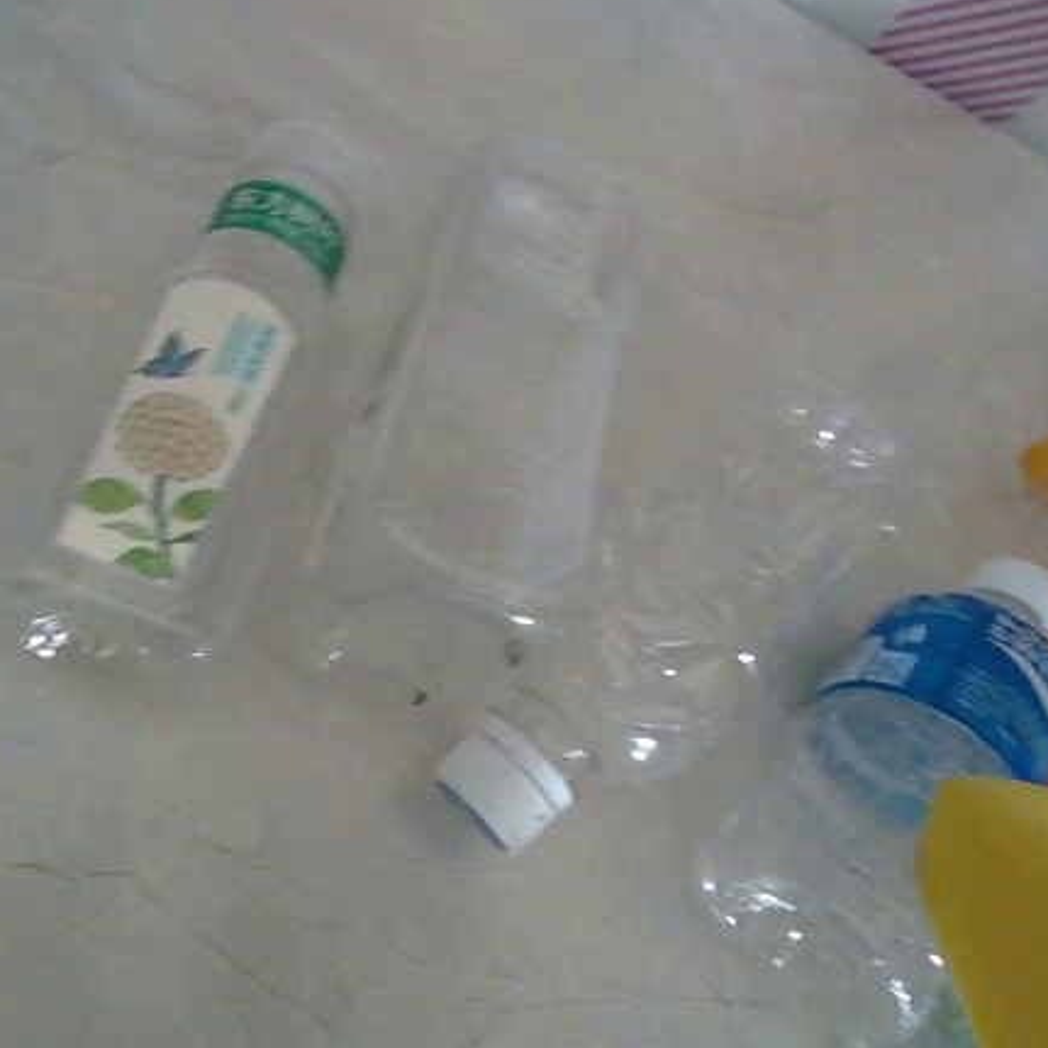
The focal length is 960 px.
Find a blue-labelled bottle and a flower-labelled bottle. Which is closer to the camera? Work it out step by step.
Blue-labelled bottle: pixel (922, 700), depth ≈ 26.0 cm
Flower-labelled bottle: pixel (191, 456), depth ≈ 21.2 cm
Compare the depths: 21.2 < 26.0
Answer: flower-labelled bottle
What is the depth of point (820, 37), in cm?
47.2
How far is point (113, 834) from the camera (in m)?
0.230
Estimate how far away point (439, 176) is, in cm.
34.9
